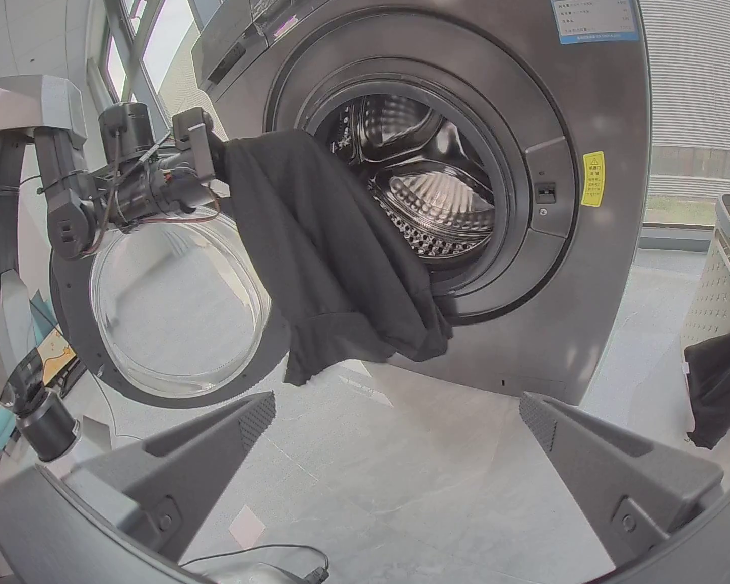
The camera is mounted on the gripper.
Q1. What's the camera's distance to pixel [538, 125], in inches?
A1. It's about 6.9 inches away.

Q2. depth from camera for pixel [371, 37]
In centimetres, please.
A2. Depth: 19.1 centimetres.

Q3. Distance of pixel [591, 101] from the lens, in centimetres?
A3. Depth: 13.1 centimetres.

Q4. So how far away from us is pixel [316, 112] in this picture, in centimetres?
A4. Roughly 29.0 centimetres.

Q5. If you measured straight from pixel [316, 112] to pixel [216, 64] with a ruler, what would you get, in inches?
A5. Just about 8.2 inches.

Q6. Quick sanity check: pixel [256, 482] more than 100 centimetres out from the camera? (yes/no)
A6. No.

